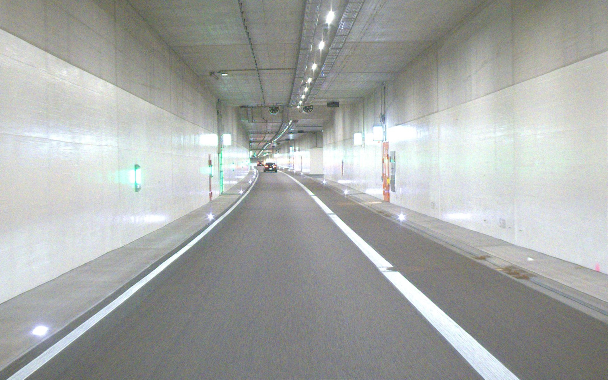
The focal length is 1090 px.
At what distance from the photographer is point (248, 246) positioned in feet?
67.4

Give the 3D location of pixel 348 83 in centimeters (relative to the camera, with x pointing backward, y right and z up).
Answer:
(-4823, 207, 455)

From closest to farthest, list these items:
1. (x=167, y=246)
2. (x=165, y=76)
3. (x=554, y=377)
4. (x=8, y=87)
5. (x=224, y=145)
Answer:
(x=554, y=377) < (x=8, y=87) < (x=167, y=246) < (x=165, y=76) < (x=224, y=145)

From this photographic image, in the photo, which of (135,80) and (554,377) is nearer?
(554,377)

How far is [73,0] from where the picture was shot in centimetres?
1579

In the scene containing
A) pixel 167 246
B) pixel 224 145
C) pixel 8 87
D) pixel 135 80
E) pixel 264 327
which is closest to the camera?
pixel 264 327

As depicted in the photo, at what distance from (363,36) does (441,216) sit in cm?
544

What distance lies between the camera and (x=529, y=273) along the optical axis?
15461mm

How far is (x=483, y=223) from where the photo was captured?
25268mm

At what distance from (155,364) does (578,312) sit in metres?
4.96

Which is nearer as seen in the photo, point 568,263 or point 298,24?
point 568,263

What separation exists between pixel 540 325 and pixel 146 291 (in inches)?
199

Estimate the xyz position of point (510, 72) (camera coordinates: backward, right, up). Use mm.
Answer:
(-21621, 4164, 2241)

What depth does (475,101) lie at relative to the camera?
25.9 m

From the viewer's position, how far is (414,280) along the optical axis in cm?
1455

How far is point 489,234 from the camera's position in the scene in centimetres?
2290

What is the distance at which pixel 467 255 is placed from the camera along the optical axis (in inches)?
730

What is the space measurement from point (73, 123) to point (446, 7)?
455 inches

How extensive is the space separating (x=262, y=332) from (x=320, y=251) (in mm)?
9373

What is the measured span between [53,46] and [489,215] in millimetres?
12779

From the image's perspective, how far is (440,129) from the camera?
3221cm

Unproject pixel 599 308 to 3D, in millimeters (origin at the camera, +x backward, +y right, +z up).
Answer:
(-11646, 3198, -1308)

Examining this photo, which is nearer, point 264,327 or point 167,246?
point 264,327
